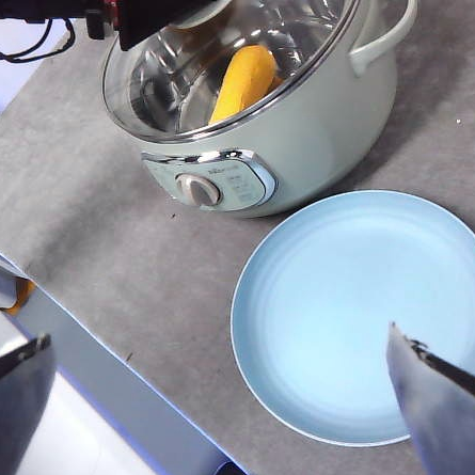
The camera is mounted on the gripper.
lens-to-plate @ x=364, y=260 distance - 39.3 cm
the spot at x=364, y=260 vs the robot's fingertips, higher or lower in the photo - higher
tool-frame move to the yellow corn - right: 2.5 cm, then up: 6.9 cm, then forward: 35.8 cm
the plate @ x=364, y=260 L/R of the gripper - right
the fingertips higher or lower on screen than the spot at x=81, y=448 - higher
